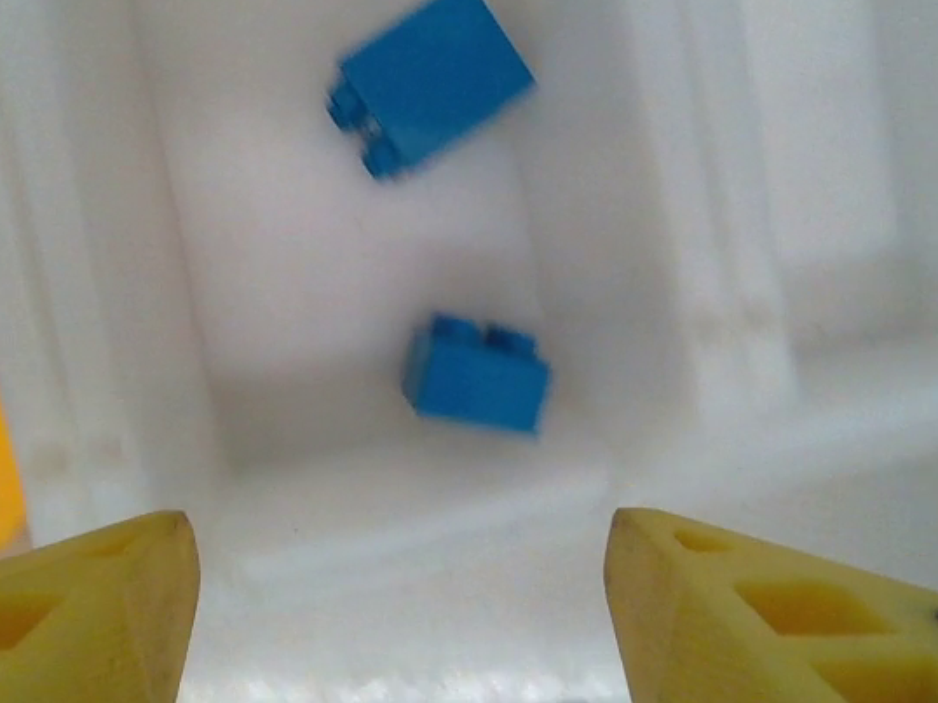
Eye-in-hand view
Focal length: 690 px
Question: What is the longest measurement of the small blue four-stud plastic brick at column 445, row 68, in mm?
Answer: 44

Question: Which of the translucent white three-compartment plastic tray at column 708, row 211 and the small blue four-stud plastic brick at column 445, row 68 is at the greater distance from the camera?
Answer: small blue four-stud plastic brick

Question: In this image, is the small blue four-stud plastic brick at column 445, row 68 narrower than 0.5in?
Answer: no

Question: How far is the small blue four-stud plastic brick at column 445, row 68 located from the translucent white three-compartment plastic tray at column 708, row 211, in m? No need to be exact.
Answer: 0.07

